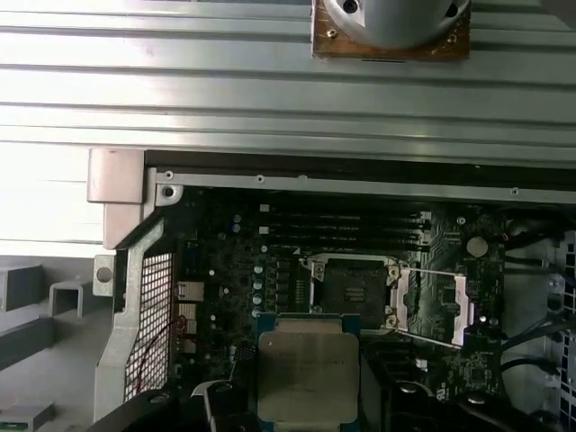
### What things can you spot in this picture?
Motherboard, CPU, open socket, memory slots, cables, metal case, grooved metal surface

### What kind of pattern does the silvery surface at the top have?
It has long parallel grooves running across it.

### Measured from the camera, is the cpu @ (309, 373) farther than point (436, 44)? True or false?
False

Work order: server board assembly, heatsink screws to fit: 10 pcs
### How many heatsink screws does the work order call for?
The work order calls for 10 heatsink screws.

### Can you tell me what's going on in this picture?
A processor is held by a gripper above a motherboard with an open socket, inside a metal case beside a grooved metal surface.

